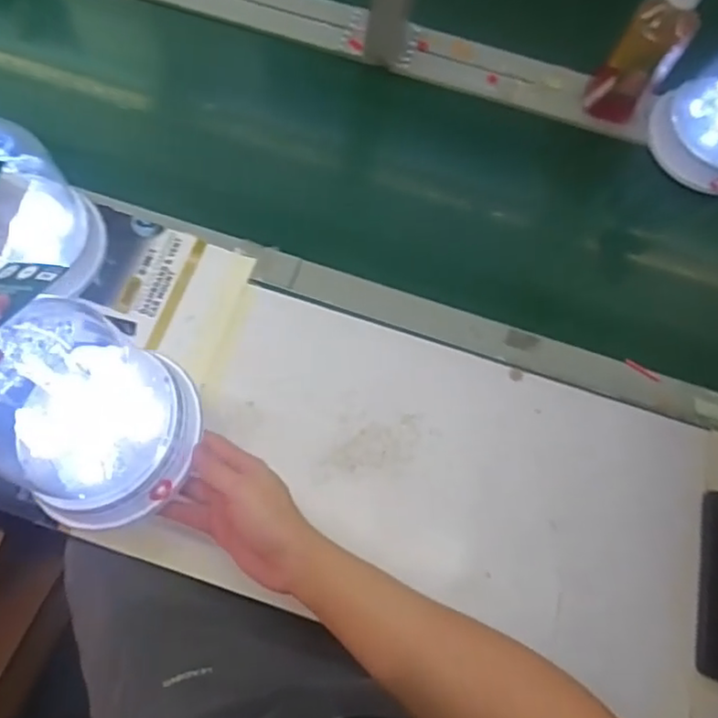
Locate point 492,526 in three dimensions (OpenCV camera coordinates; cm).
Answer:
(12.9, 16.1, 63.8)

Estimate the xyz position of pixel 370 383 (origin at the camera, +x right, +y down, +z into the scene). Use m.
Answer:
(0.011, 0.024, 0.652)

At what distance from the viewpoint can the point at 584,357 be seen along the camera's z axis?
70.2cm

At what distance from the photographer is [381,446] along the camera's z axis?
0.638m

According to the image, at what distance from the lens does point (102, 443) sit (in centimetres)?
52.1

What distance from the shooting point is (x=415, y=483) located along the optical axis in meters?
0.634

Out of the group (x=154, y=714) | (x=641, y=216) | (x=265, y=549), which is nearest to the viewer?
(x=265, y=549)

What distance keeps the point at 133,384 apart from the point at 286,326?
18.8 centimetres

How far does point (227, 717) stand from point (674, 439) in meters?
0.496

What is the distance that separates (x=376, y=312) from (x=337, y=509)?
0.708ft

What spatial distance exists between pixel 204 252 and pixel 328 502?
29.9 centimetres

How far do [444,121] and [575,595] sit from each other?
63.7cm

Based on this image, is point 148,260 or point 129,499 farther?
point 148,260

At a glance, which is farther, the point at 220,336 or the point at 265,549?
the point at 220,336

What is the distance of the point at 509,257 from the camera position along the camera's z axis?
36.44 inches

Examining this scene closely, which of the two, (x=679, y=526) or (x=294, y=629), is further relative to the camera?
(x=679, y=526)

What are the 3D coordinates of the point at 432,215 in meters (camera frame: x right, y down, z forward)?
(0.112, -0.223, 0.959)

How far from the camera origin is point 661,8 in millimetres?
660

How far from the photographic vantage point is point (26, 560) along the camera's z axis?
0.987 m

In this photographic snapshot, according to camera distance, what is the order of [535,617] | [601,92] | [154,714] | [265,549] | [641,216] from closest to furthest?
[265,549]
[154,714]
[535,617]
[601,92]
[641,216]

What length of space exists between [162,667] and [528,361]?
463mm

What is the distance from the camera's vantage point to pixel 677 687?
2.028 ft

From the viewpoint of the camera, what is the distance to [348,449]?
635 mm
